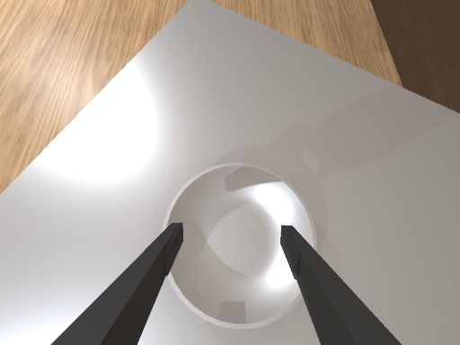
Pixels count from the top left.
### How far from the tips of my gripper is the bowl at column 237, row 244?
~5.6 centimetres

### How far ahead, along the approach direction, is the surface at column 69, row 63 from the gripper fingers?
~13.0 centimetres

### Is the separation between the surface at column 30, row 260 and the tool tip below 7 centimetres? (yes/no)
no

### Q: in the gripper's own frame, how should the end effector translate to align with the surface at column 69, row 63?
left by 18.8 centimetres; up by 14.0 centimetres

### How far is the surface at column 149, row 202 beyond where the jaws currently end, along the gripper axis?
~5.6 centimetres

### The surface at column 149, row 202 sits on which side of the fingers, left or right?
left

